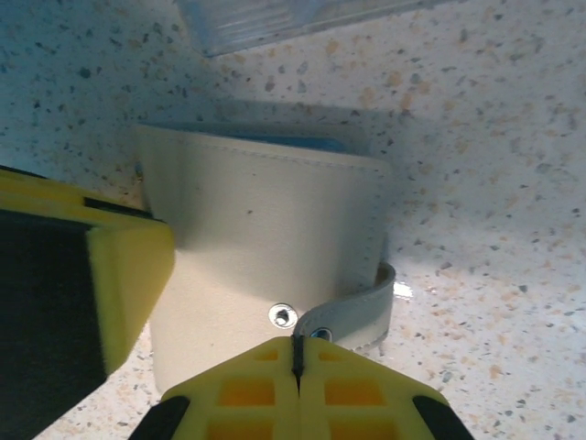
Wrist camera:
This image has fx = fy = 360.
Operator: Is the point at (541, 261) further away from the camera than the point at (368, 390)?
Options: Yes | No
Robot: Yes
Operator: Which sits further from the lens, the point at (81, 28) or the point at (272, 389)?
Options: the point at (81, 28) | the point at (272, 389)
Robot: the point at (81, 28)
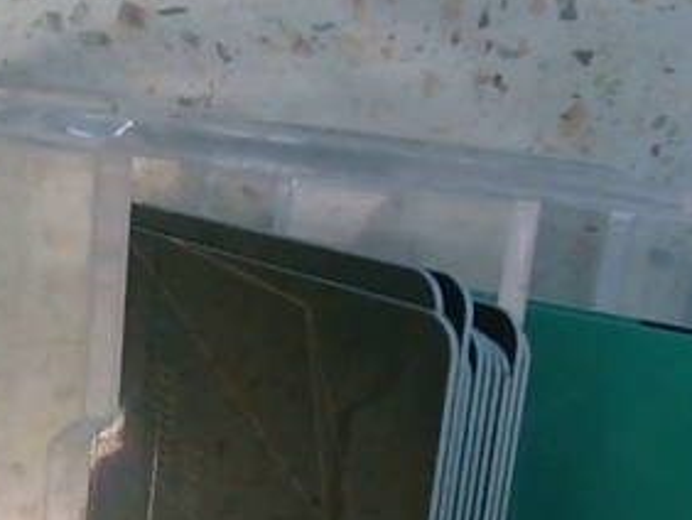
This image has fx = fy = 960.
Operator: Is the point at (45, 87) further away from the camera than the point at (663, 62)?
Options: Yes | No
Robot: No
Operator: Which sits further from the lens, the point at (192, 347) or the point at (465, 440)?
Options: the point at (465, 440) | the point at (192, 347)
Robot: the point at (192, 347)
